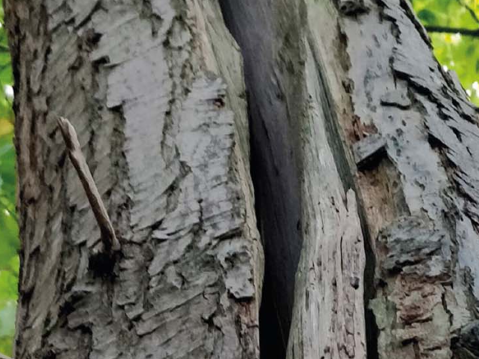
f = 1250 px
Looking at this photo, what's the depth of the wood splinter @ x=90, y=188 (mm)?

868 millimeters

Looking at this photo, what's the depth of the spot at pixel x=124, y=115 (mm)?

1032 millimeters

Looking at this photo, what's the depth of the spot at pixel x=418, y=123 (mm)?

993 millimeters

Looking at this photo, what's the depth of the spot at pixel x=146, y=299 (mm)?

896 millimeters

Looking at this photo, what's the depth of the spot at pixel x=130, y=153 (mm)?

998 millimeters

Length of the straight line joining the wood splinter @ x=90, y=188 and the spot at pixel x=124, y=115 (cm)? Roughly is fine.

18 centimeters

